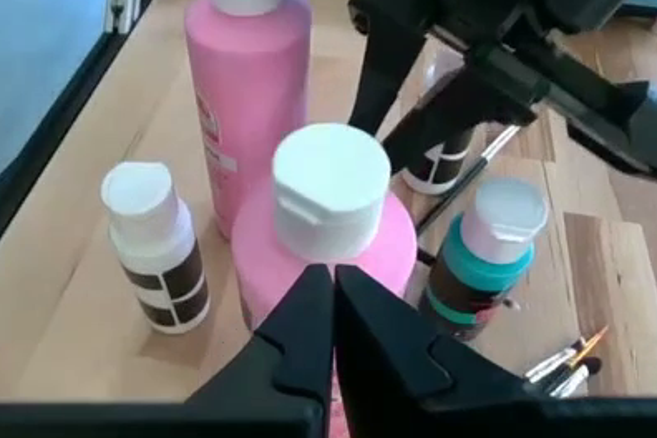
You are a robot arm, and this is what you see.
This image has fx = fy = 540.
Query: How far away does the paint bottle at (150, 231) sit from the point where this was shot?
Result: About 0.206m from the camera.
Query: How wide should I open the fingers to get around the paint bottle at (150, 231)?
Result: That'd be about 0.031m.
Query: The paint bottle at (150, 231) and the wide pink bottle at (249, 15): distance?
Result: Around 0.089m.
